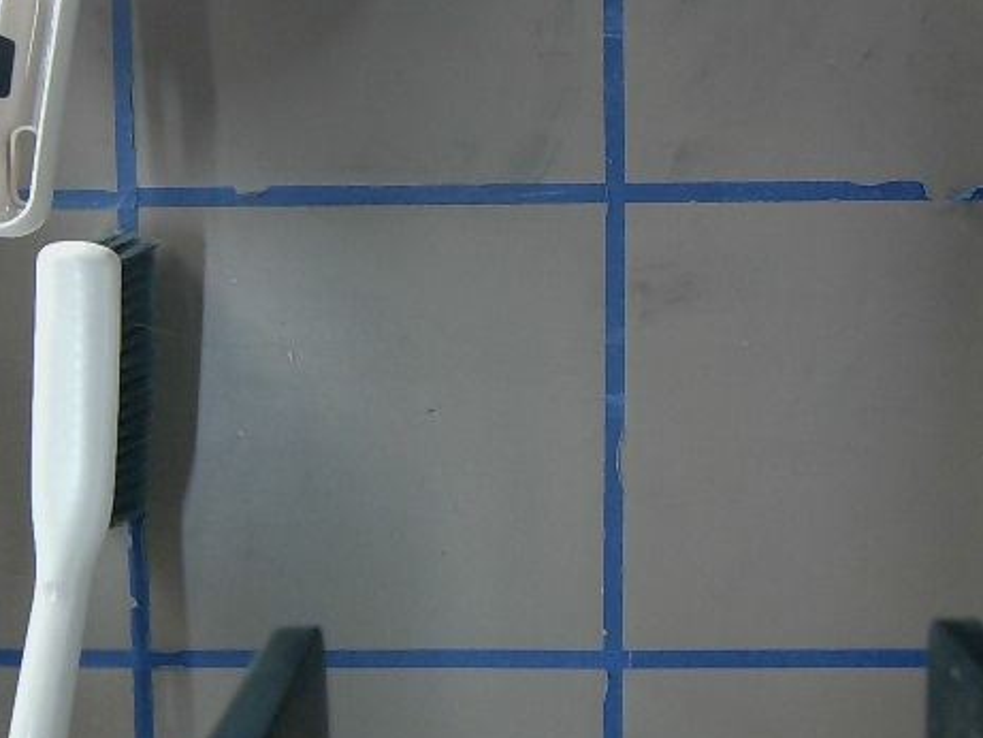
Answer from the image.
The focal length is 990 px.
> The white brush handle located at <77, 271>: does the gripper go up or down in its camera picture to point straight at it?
up
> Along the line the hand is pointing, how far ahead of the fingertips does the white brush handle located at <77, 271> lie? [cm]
28.6
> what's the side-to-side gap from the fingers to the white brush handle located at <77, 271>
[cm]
left 22.3
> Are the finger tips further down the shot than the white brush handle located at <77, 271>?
yes
